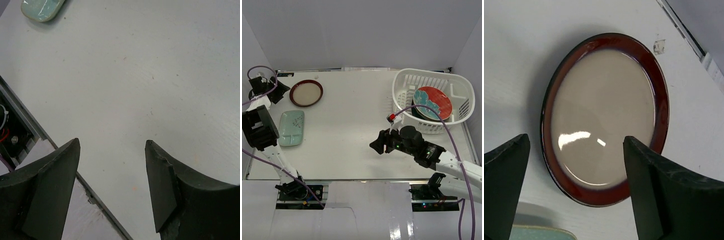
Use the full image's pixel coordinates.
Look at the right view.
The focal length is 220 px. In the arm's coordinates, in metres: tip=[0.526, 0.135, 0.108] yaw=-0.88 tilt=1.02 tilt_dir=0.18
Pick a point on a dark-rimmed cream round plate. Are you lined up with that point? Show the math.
Dark-rimmed cream round plate: pixel (604, 119)
Spot straight below the gripper: (526, 129)
Gap right in the image ≈ 0.097 m
Gap up in the image ≈ 0.007 m
Image right, in the arm's axes = (cos(yaw), sin(yaw)) = (cos(-0.88), sin(-0.88)) = (0.637, -0.771)
Image up, in the arm's axes = (-sin(yaw), cos(yaw)) = (0.771, 0.637)
Move = gap right · image right + gap up · image up = 0.097 · (0.637, -0.771) + 0.007 · (0.771, 0.637) = (0.067, -0.070) m
New position = tip + move = (0.526, 0.135) + (0.067, -0.070) = (0.593, 0.065) m
Distance to move = √(0.067² + (-0.070)²) = 0.097 m
Lined up (within 0.02 m)? 0.097 ≥ 0.02, so no
